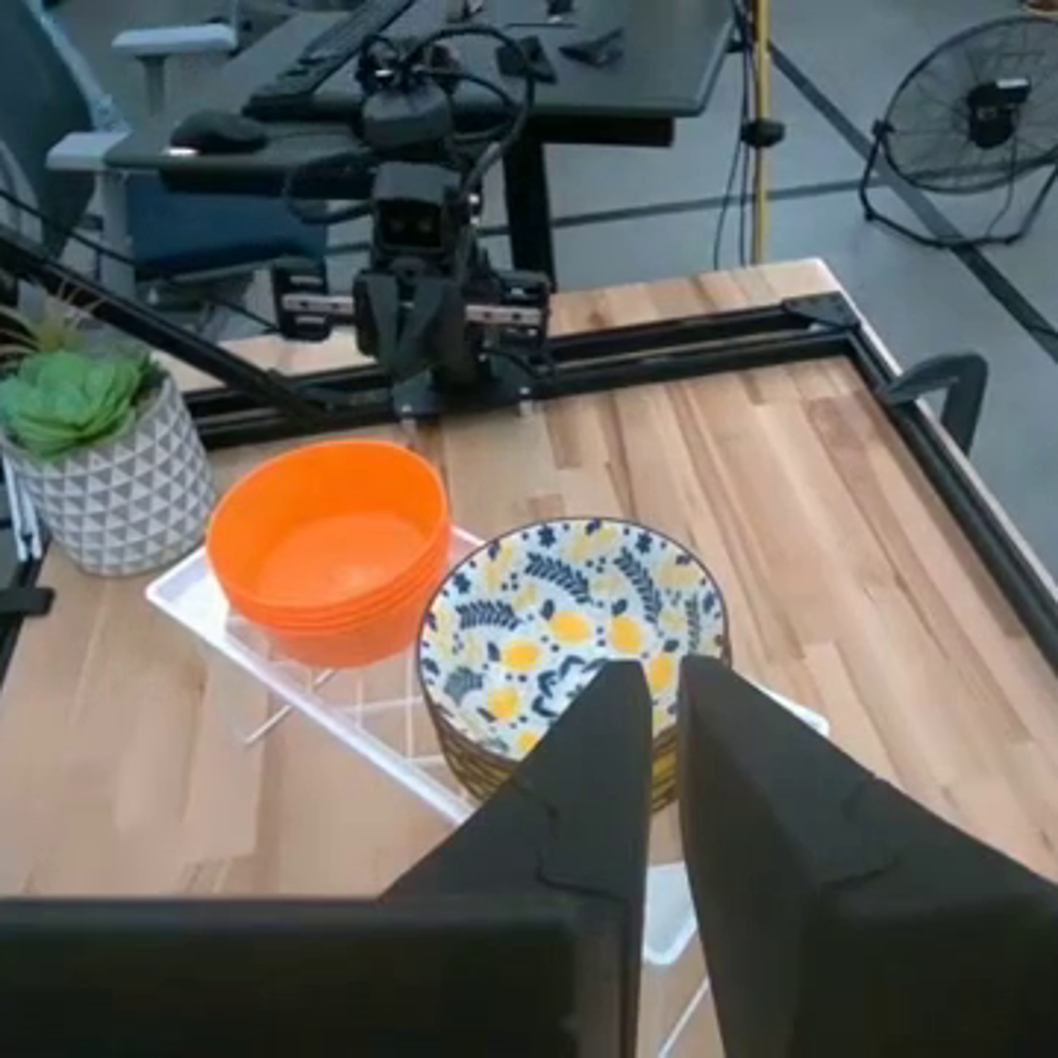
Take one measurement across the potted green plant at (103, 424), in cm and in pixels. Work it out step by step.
True span ≈ 12.5 cm
Edges: (15, 469), (175, 389)
Apparent span = sqrt((175 - 15)^2 + (469 - 389)^2) = 179 px
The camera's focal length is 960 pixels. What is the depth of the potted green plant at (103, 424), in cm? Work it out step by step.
Distance = focal length * true span / apparent span = 960 * 12.5 / 179 = 67.0 cm
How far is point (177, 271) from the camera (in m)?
1.71
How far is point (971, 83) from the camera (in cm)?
255.8
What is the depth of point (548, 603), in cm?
43.1
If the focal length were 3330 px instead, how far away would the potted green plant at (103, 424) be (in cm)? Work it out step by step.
Distance = focal length * true span / apparent span = 3330 * 12.5 / 179 = 232.5 cm
